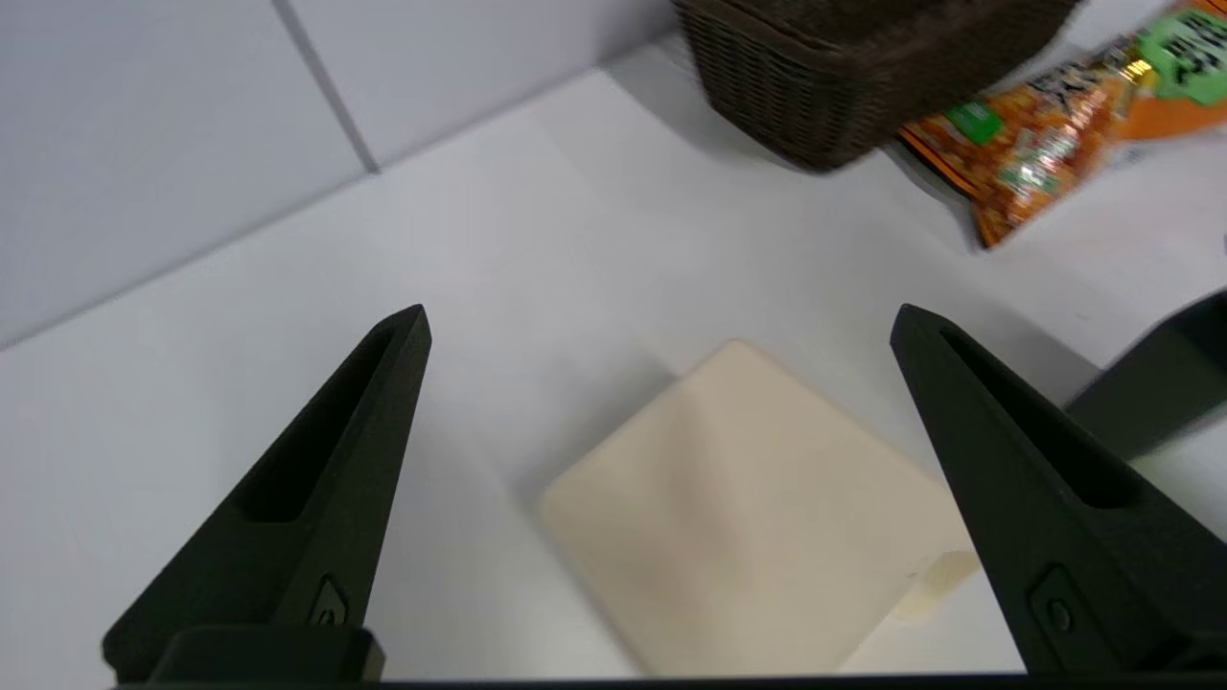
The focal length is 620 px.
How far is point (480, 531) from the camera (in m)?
0.31
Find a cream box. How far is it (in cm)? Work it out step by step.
Location: (757, 508)
Opposite edges: (653, 399), (855, 652)
Size in pixels = sqrt((855 - 653)**2 + (652 - 399)**2) = 324 px
Physical size ~ 10.7 cm
Depth = focal length * physical size / size in pixels = 620 * 10.7 / 324 = 20.5 cm
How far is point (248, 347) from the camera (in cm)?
39.5
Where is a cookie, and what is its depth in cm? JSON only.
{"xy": [1045, 135], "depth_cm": 34.2}
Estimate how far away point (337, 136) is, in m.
0.44
